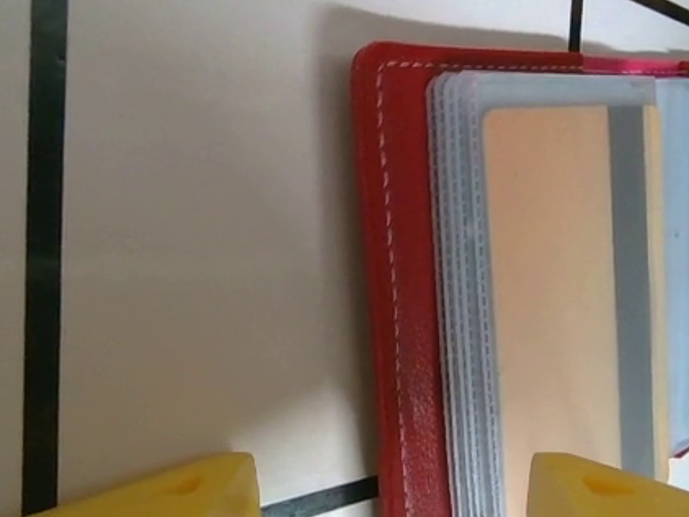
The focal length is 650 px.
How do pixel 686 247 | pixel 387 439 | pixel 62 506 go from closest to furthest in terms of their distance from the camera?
pixel 62 506 → pixel 387 439 → pixel 686 247

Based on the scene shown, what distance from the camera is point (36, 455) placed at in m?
0.080

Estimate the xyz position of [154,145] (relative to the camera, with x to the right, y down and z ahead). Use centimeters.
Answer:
(-2.4, -1.4, 8.4)

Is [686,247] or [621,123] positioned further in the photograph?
[686,247]

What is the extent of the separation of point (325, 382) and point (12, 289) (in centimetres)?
4.7

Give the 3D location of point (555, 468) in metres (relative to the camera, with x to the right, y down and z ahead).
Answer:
(0.027, 0.027, 0.082)

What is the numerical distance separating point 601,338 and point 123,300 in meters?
0.089

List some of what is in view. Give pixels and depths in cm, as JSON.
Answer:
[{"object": "peach-toned rectangle", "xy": [551, 343], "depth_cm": 11.5}]

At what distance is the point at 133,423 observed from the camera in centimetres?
8.6

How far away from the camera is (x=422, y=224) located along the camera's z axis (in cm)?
9.9

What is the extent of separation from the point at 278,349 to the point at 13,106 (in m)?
0.047

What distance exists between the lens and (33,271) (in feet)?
0.254

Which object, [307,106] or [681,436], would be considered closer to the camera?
[307,106]

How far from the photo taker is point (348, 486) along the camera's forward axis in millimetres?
108

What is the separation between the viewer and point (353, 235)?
10.3cm

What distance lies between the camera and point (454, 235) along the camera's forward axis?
0.329ft

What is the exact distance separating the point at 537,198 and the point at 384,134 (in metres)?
0.032

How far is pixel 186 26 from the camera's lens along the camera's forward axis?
0.278 ft
